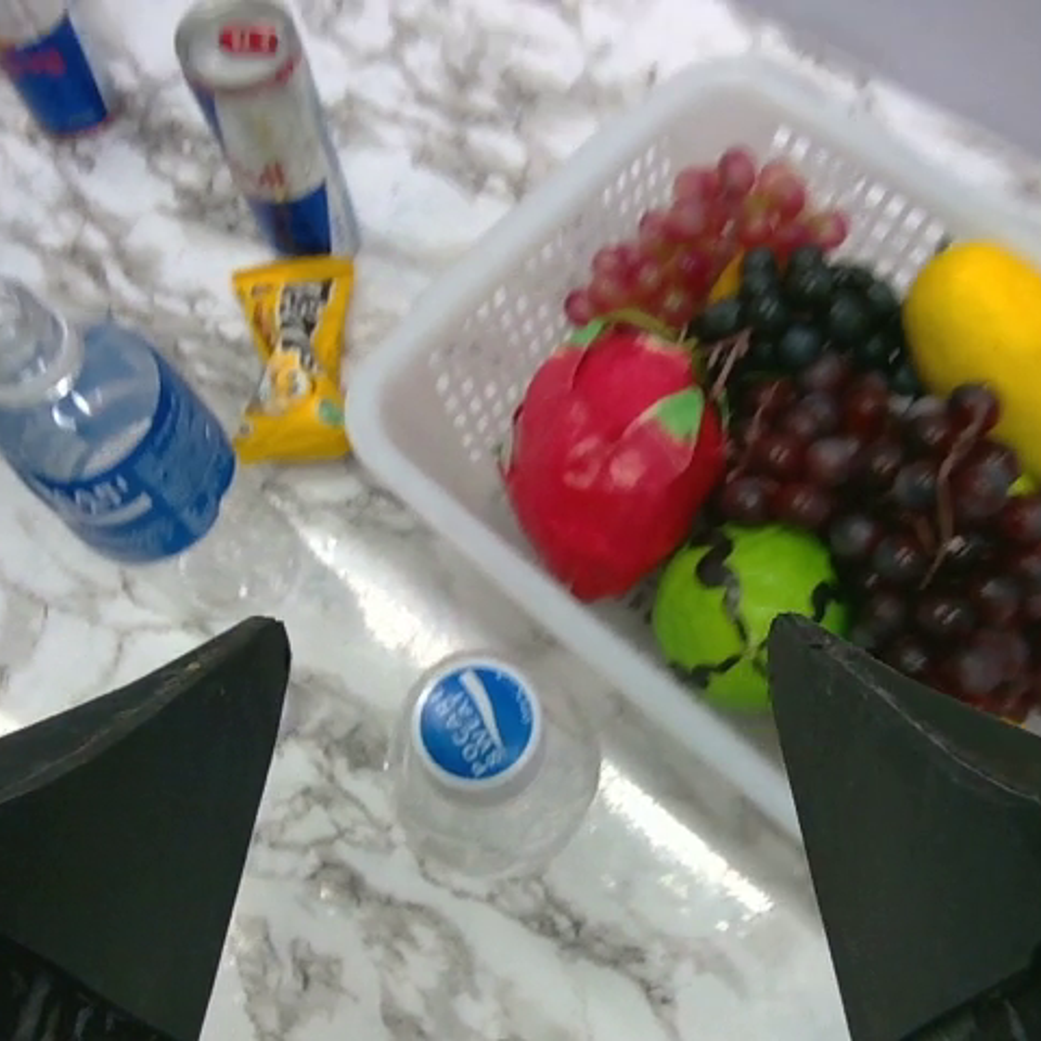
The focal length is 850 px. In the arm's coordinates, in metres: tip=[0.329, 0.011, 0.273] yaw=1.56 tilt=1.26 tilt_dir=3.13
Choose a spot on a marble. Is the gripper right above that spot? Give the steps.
Marble: at (671, 927)
Going straight down, the gripper lands at: (526, 686)
Error right in the picture ≈ 0.060 m
Error up in the picture ≈ -0.059 m
Picture right, in the arm's axes = (cos(yaw), sin(yaw)) = (cos(1.56), sin(1.56)) = (0.011, 1.000)
Picture up, in the arm's axes = (-sin(yaw), cos(yaw)) = (-1.000, 0.011)
Move = error right × picture right + error up × picture up = 0.060 × (0.011, 1.000) + (-0.059) × (-1.000, 0.011) = (0.060, 0.059) m
New position = tip + move = (0.329, 0.011) + (0.060, 0.059) = (0.389, 0.070) m
Length of the move = √(0.060² + 0.059²) = 0.084 m
Lined up (within 0.02 m)? 0.084 ≥ 0.02, so no
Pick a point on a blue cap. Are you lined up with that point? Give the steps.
Blue cap: at (478, 716)
Going straight down, the gripper lands at: (526, 686)
Error right in the picture ≈ -0.011 m
Error up in the picture ≈ -0.006 m
Picture right, in the arm's axes = (cos(yaw), sin(yaw)) = (cos(1.56), sin(1.56)) = (0.011, 1.000)
Picture up, in the arm's axes = (-sin(yaw), cos(yaw)) = (-1.000, 0.011)
Move = error right × picture right + error up × picture up = -0.011 × (0.011, 1.000) + (-0.006) × (-1.000, 0.011) = (0.006, -0.011) m
New position = tip + move = (0.329, 0.011) + (0.006, -0.011) = (0.335, 0.000) m
Length of the move = √(0.006² + (-0.011)²) = 0.013 m
Lined up (within 0.02 m)? 0.013 < 0.02, so yes
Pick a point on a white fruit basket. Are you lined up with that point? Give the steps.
White fruit basket: at (434, 395)
Going straight down, the gripper lands at: (526, 686)
Error right in the picture ≈ -0.042 m
Error up in the picture ≈ 0.152 m
Picture right, in the arm's axes = (cos(yaw), sin(yaw)) = (cos(1.56), sin(1.56)) = (0.011, 1.000)
Picture up, in the arm's axes = (-sin(yaw), cos(yaw)) = (-1.000, 0.011)
Move = error right × picture right + error up × picture up = -0.042 × (0.011, 1.000) + 0.152 × (-1.000, 0.011) = (-0.152, -0.040) m
New position = tip + move = (0.329, 0.011) + (-0.152, -0.040) = (0.177, -0.029) m
Length of the move = √((-0.152)² + (-0.040)²) = 0.157 m
Lined up (within 0.02 m)? 0.157 ≥ 0.02, so no
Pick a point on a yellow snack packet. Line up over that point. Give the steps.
Yellow snack packet: at (296, 302)
Going straight down, the gripper lands at: (526, 686)
Error right in the picture ≈ -0.121 m
Error up in the picture ≈ 0.231 m
Picture right, in the arm's axes = (cos(yaw), sin(yaw)) = (cos(1.56), sin(1.56)) = (0.011, 1.000)
Picture up, in the arm's axes = (-sin(yaw), cos(yaw)) = (-1.000, 0.011)
Move = error right × picture right + error up × picture up = -0.121 × (0.011, 1.000) + 0.231 × (-1.000, 0.011) = (-0.232, -0.118) m
New position = tip + move = (0.329, 0.011) + (-0.232, -0.118) = (0.097, -0.107) m
Length of the move = √((-0.232)² + (-0.118)²) = 0.260 m
Lined up to begin with (within 0.02 m)? 0.260 ≥ 0.02, so no
